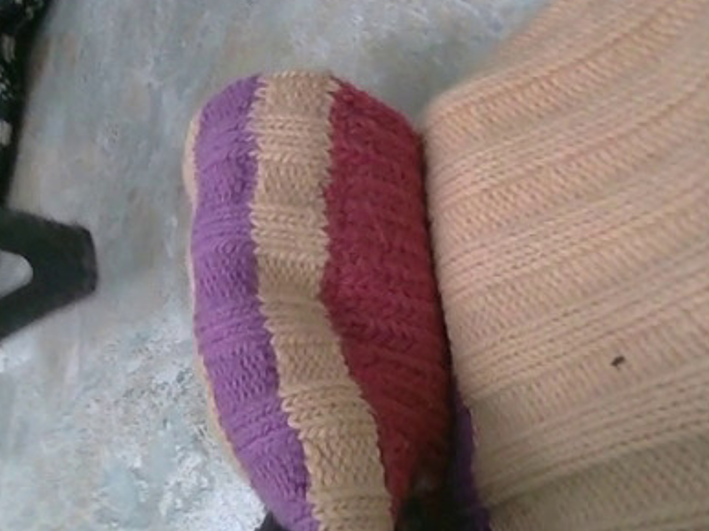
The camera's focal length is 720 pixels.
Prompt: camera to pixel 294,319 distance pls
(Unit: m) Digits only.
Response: 0.084

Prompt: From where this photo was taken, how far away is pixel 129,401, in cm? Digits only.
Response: 17.8

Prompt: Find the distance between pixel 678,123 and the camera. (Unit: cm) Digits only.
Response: 7.8

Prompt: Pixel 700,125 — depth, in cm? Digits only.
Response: 7.6

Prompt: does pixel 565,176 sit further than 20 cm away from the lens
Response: no

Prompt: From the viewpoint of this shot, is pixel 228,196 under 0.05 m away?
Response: no

